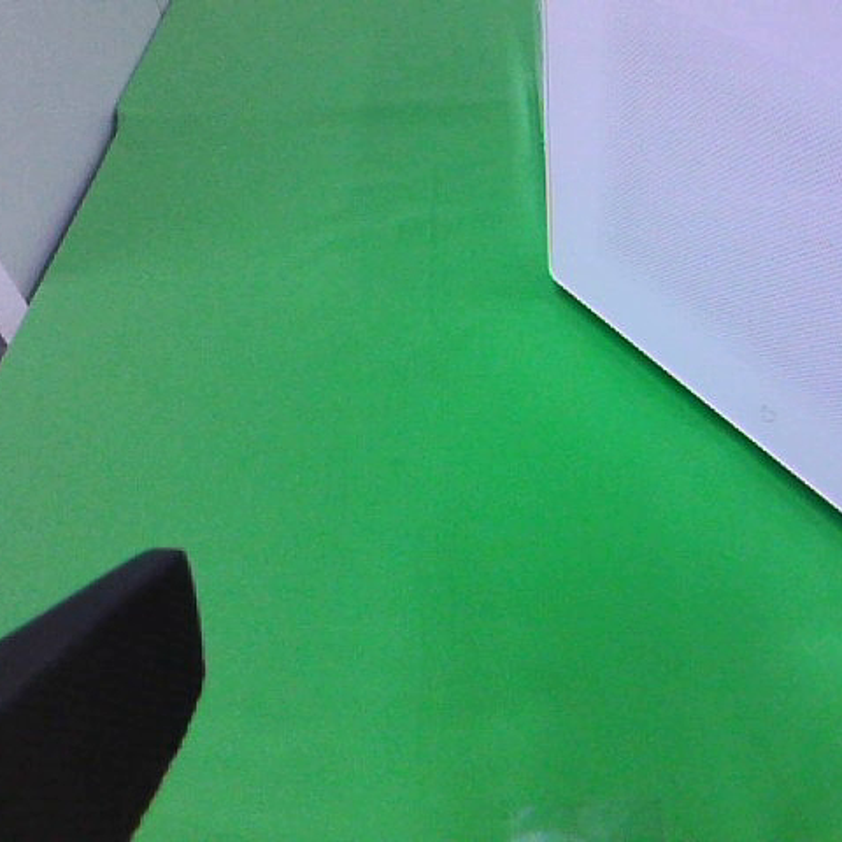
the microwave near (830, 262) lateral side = Right
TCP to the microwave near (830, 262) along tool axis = 9.4 in
